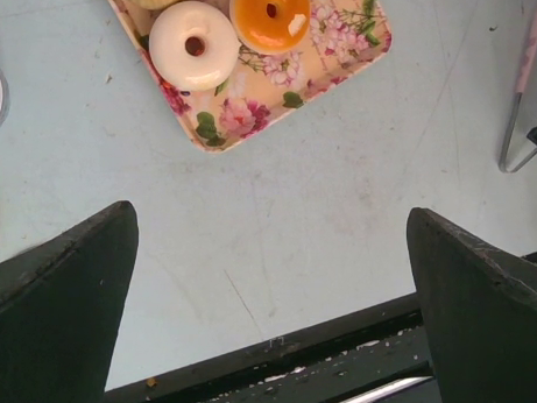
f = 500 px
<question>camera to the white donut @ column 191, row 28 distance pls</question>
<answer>0.380 metres</answer>
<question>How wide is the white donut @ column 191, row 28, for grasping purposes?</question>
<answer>0.068 metres</answer>
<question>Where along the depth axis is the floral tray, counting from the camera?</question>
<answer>0.438 metres</answer>
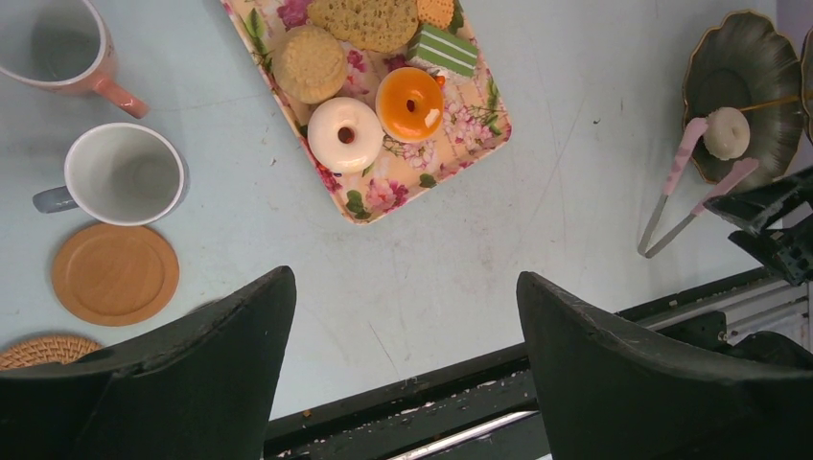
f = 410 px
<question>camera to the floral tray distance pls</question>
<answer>0.430 metres</answer>
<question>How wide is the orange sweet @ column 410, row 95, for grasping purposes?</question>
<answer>0.065 metres</answer>
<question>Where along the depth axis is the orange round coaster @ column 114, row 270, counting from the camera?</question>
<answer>0.342 metres</answer>
